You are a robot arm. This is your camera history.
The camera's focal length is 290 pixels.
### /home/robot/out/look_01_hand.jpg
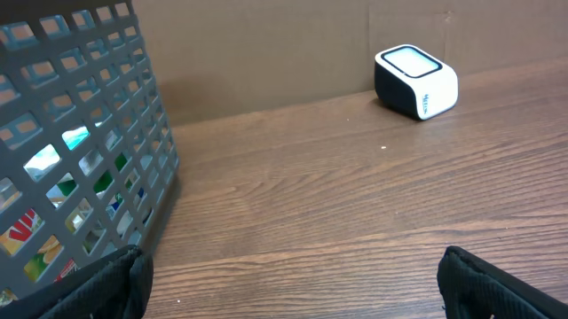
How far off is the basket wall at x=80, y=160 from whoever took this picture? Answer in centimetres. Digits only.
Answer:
22.0
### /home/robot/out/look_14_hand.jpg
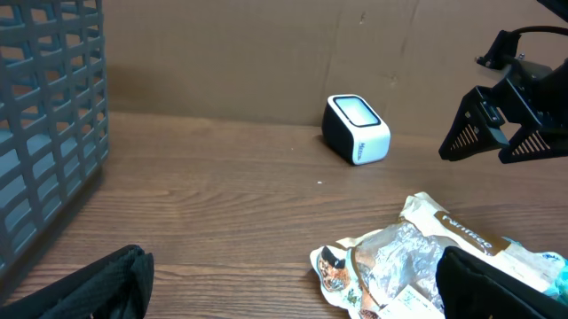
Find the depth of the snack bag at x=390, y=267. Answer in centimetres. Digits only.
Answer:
27.6
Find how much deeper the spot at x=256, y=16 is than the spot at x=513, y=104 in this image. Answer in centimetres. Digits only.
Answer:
24.5
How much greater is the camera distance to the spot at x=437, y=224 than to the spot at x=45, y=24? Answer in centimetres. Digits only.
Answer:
10.2
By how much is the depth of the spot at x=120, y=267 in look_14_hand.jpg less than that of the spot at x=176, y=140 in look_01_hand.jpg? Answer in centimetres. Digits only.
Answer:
49.5
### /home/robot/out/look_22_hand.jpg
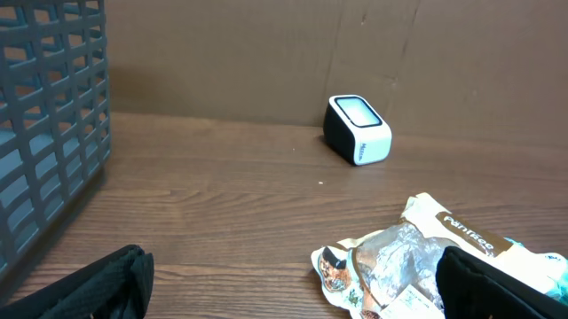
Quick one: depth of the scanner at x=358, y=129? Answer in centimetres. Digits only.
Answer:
49.4
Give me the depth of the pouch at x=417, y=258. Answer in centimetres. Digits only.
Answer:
28.0
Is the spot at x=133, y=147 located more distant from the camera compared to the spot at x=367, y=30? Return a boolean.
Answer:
False
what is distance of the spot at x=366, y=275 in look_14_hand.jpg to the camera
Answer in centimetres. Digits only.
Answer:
27.5
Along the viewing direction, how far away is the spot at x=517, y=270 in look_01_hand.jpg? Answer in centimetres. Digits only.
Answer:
23.5
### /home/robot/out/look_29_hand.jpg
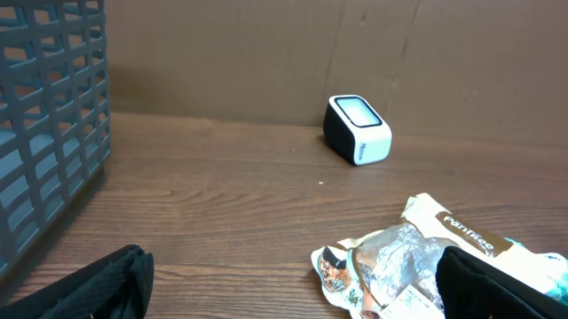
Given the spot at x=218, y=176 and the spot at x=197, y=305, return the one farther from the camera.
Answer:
spot at x=218, y=176
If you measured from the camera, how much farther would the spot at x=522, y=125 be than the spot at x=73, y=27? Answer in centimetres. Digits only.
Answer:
42.4
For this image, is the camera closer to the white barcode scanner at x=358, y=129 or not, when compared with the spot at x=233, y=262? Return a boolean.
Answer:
False
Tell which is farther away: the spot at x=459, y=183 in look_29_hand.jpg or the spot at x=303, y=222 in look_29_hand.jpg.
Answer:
spot at x=459, y=183 in look_29_hand.jpg
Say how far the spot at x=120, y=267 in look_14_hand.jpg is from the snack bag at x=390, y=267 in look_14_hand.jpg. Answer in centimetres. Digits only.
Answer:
25.6
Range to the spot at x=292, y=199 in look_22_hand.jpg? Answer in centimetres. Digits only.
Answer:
40.7
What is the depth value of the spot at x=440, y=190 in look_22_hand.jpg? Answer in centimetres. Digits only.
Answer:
47.9
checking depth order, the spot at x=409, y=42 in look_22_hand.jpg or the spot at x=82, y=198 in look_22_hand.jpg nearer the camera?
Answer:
spot at x=82, y=198 in look_22_hand.jpg
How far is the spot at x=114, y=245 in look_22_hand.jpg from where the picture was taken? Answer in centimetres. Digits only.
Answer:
30.0
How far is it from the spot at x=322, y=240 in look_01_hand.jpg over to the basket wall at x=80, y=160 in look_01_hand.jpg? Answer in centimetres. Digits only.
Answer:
22.7
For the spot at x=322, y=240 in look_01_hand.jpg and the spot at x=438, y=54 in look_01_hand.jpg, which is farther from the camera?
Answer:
spot at x=438, y=54 in look_01_hand.jpg
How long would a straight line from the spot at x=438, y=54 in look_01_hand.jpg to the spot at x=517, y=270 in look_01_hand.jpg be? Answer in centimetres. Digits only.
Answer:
46.2
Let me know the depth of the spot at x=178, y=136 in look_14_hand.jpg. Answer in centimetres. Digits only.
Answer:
52.5
